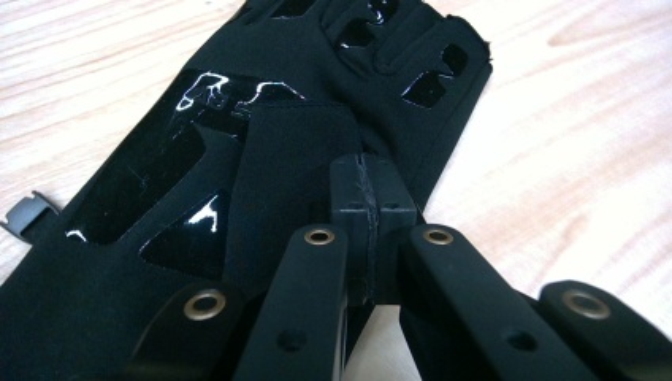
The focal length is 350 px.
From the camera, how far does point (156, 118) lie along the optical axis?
0.354 ft

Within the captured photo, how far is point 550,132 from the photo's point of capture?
0.433 ft

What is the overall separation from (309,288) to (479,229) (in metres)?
0.078

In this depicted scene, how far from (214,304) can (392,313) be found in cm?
5.8

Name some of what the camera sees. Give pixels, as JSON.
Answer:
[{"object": "black glove", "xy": [197, 191]}]

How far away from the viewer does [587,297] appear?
6.0cm

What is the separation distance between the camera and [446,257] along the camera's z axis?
0.069 metres

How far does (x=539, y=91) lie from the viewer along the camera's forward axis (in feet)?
0.455

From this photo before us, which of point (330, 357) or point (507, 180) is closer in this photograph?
point (330, 357)

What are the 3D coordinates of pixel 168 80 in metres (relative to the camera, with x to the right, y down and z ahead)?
(-0.066, -0.044, 0.135)

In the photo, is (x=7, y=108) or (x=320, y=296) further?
(x=7, y=108)

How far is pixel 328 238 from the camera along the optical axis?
0.077 m

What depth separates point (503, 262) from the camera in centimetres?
11.4

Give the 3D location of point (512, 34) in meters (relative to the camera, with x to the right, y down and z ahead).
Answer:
(0.076, -0.068, 0.148)

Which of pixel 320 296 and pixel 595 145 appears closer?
pixel 320 296

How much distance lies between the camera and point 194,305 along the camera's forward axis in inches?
2.38

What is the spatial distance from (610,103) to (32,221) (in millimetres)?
211

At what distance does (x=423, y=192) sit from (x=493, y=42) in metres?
0.085
